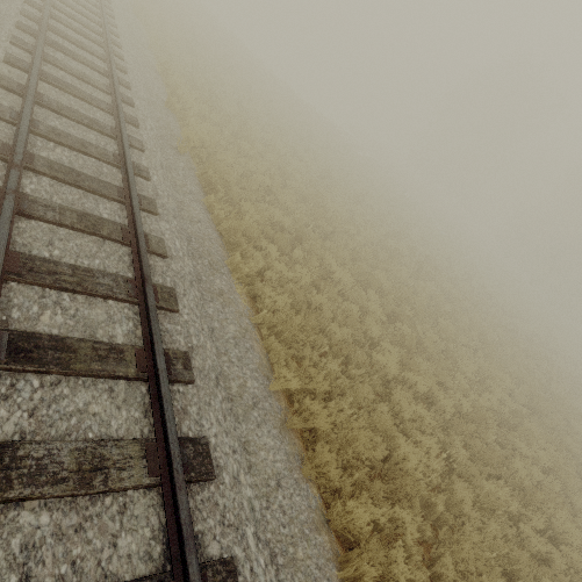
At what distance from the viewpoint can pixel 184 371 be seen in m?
4.11

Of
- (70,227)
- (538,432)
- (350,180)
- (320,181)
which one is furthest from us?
(350,180)

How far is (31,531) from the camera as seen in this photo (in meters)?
2.35

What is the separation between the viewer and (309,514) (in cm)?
413

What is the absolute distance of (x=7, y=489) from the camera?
238 centimetres

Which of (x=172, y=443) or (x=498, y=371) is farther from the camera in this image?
(x=498, y=371)

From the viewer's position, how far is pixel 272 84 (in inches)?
1232

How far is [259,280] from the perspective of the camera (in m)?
8.26

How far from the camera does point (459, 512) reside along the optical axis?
630 cm

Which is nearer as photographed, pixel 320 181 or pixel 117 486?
pixel 117 486

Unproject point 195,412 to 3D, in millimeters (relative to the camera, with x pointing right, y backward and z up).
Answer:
(-1040, -3887, -1322)

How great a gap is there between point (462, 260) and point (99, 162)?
26431 millimetres

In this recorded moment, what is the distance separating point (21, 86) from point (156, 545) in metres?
7.35

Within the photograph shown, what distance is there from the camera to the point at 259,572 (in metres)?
3.19

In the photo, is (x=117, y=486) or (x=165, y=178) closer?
(x=117, y=486)

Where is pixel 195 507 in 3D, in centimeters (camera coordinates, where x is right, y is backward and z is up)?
(-86, -319, -194)

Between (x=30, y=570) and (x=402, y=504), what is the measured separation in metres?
5.12

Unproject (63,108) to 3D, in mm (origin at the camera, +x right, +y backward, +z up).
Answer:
(-4114, -6536, 3270)

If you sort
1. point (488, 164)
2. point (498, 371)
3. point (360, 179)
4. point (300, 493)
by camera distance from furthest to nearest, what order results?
point (488, 164), point (360, 179), point (498, 371), point (300, 493)

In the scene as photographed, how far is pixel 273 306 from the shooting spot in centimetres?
724
